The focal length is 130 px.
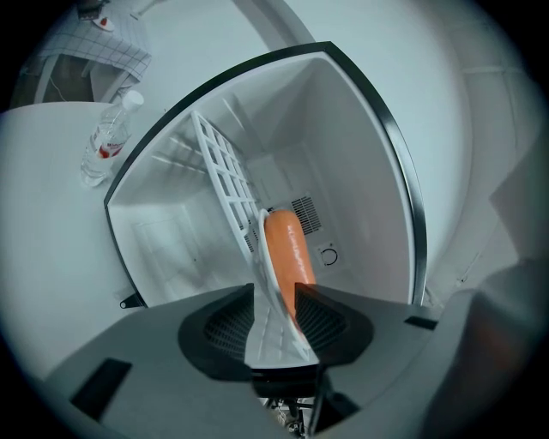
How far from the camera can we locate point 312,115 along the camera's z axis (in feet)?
0.548

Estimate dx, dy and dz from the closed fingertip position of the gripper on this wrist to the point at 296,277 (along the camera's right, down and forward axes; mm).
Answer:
(14, 6, 16)

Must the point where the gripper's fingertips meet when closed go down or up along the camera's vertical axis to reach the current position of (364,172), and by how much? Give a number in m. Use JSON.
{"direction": "up", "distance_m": 0.108}

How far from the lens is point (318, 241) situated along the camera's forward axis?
316 mm

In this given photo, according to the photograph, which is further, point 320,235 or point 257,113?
point 320,235

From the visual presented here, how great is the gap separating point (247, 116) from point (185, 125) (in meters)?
0.083

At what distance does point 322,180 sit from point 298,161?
0.252 ft

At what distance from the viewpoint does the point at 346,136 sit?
127mm

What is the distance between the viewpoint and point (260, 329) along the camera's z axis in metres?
0.229

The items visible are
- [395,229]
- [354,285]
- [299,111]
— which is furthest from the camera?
[354,285]

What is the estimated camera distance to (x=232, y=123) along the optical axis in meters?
0.153

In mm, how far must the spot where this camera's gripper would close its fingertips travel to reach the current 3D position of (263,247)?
36

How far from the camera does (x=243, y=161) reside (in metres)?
0.253

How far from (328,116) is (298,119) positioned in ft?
0.280

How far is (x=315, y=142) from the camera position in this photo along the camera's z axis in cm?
22.2

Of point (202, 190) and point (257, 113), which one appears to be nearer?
point (257, 113)

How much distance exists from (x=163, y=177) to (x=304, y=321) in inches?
11.33

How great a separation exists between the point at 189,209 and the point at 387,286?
480 millimetres

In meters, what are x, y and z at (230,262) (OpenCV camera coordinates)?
(-0.127, 0.123, 0.349)

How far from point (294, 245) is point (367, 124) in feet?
0.461

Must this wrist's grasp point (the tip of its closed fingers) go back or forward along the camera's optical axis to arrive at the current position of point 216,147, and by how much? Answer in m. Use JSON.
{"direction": "forward", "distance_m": 0.020}

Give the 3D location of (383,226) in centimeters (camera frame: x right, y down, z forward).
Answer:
(12.9, 0.8, 12.7)

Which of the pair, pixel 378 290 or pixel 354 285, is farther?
pixel 354 285

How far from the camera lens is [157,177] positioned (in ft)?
0.568

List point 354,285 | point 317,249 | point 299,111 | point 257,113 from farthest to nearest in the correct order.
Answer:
point 317,249, point 354,285, point 299,111, point 257,113

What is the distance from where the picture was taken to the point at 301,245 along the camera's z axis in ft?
0.444

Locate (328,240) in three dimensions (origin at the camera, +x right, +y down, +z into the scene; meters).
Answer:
(0.137, 0.053, 0.312)
